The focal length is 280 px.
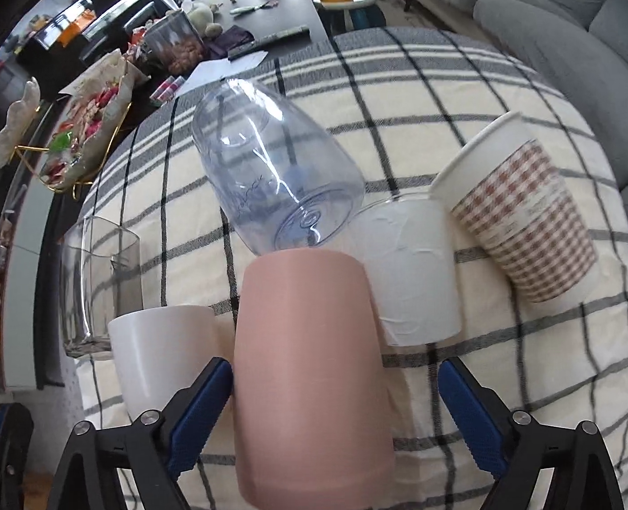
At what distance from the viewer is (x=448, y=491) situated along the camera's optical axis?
0.104 metres

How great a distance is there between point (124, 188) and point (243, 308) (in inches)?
9.12

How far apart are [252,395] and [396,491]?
114mm

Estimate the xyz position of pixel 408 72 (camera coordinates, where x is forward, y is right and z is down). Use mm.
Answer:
(195, 78, -166)

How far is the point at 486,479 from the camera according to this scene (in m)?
0.099

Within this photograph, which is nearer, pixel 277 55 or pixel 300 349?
pixel 300 349

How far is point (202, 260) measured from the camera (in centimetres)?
18.5

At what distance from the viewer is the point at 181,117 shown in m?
0.244

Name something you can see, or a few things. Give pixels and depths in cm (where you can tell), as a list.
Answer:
- pink cup [306, 380]: 8.7 cm
- checked tablecloth [531, 380]: 11.3 cm
- frosted cup [411, 273]: 11.2 cm
- white cup [161, 353]: 11.2 cm
- clear bottle [277, 166]

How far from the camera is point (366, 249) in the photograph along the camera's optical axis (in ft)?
0.396

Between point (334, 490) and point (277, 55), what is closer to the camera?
point (334, 490)

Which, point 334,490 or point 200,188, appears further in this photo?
point 200,188

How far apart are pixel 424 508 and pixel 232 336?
0.168 m

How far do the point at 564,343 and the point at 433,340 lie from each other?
0.106 meters

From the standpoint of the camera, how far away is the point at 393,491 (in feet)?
0.369

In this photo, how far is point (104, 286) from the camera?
145mm

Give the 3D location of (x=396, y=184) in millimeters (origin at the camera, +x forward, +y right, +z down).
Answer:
(168, 52, -46)

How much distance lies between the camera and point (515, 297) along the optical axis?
13.1cm
